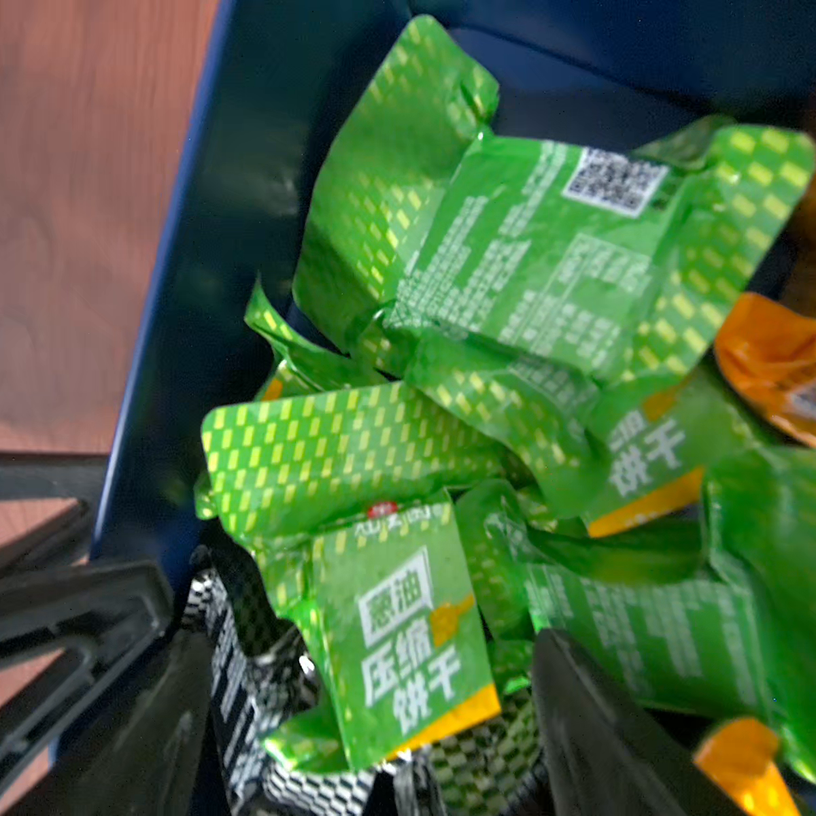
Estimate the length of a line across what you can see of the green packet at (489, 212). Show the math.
Actual size ≈ 8.3 cm
Endpoints: (343, 127), (709, 342)
Apparent size = √((709 - 343)² + (342 - 127)²) = 424 px
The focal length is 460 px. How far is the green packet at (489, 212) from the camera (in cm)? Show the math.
Depth = focal length × actual size / apparent size = 460 × 8.3 / 424 = 9.0 cm
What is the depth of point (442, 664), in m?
0.092
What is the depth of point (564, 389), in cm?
8.4
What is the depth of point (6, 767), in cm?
10.1
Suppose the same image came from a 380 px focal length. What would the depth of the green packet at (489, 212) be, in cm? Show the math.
Depth = focal length × actual size / apparent size = 380 × 8.3 / 424 = 7.4 cm
